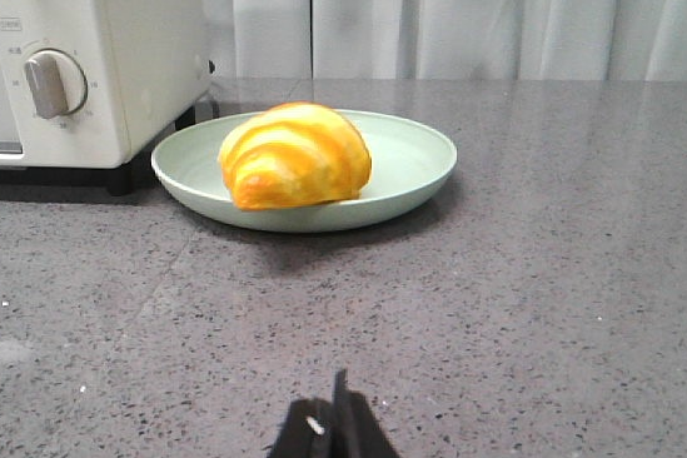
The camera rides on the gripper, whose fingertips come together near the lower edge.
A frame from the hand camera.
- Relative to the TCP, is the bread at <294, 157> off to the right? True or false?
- False.
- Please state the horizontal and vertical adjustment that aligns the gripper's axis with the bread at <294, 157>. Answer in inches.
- 0.6 in left, 0.8 in up.
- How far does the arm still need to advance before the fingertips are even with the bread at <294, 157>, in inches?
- 7.9 in.
